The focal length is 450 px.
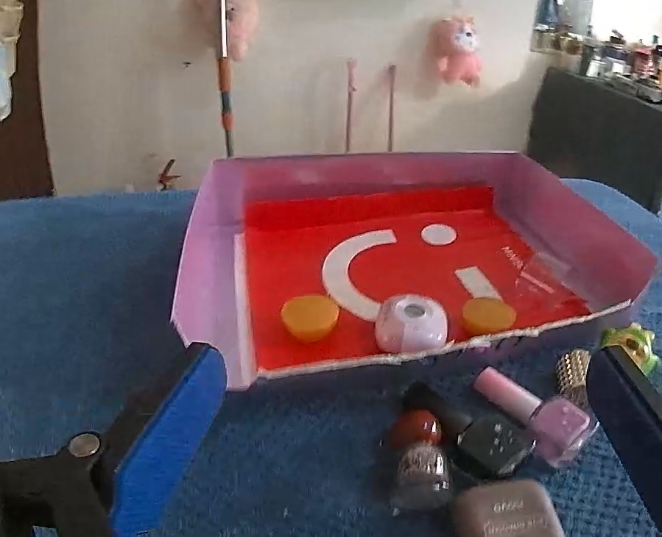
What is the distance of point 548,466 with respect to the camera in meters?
0.212

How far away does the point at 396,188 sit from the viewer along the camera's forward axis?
432mm

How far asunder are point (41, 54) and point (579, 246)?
1.577 meters

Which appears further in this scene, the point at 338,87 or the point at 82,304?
the point at 338,87

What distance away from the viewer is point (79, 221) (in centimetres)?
42.6

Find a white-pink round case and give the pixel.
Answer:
(412, 324)

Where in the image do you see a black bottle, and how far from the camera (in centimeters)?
[492, 442], 21.0 centimeters

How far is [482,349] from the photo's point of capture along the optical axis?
249mm

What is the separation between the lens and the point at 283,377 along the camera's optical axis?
0.227m

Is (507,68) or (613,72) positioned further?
(507,68)

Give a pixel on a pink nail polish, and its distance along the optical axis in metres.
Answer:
(537, 404), 0.230 metres

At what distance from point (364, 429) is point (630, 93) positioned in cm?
148.7

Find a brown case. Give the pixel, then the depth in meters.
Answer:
(509, 529), 0.169 meters

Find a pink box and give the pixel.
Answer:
(200, 259)

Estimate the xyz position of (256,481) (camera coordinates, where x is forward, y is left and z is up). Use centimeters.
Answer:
(21.3, 4.1, -10.9)

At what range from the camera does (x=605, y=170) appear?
126.1 centimetres

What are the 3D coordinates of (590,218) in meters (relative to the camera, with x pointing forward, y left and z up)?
(0.339, -0.218, 0.039)

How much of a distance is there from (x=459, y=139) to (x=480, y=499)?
5.180ft

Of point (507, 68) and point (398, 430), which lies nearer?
point (398, 430)

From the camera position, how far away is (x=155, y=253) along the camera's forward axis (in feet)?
1.265

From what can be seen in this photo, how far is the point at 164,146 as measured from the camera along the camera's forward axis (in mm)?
1420

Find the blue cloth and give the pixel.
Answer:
(3,311)

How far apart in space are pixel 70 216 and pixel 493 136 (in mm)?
1551
